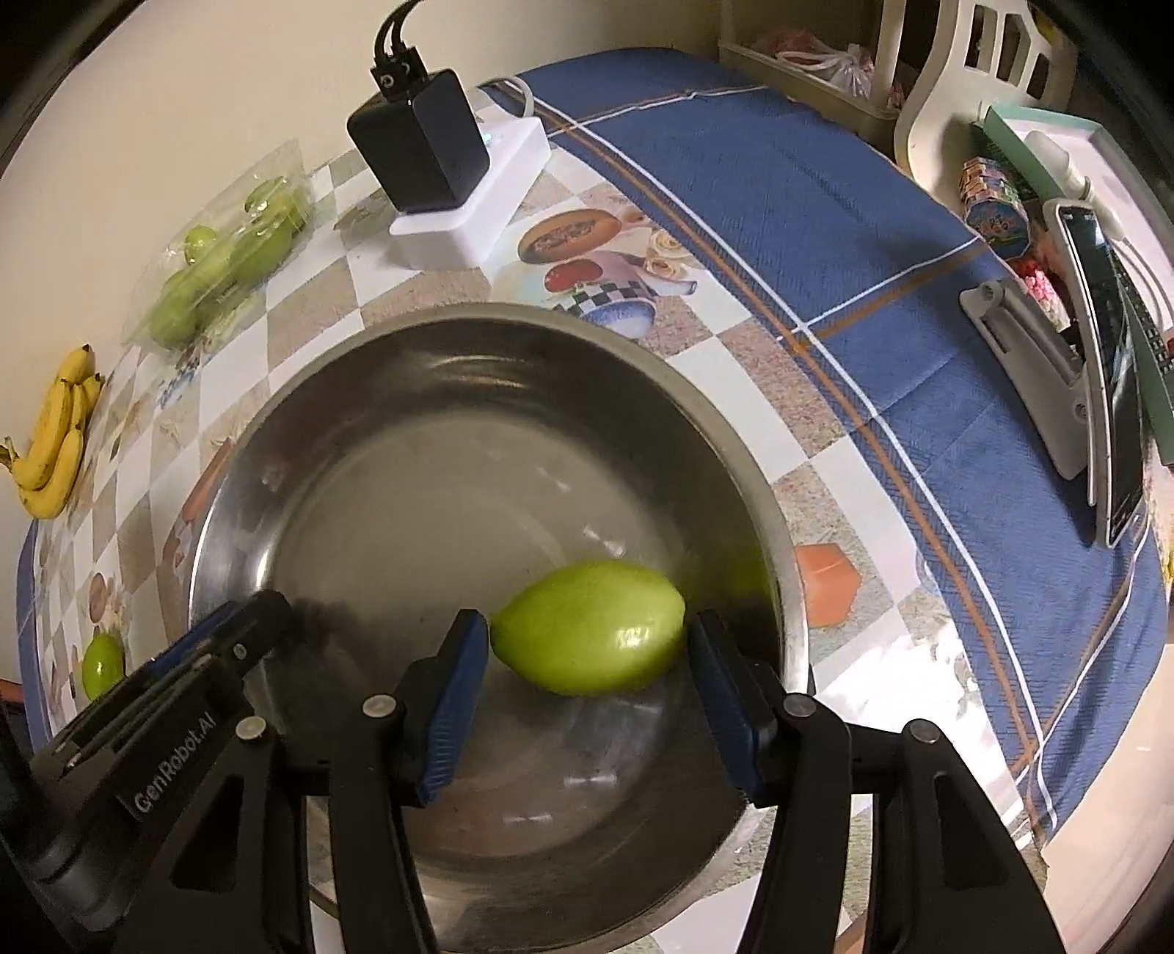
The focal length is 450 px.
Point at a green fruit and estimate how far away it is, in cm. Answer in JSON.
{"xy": [601, 627], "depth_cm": 9.8}
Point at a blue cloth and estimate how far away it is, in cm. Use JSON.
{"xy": [813, 220], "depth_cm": 17.5}
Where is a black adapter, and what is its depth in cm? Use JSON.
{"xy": [417, 133], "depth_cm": 12.5}
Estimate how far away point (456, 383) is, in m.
0.162
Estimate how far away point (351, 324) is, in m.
0.197
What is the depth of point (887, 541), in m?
0.131
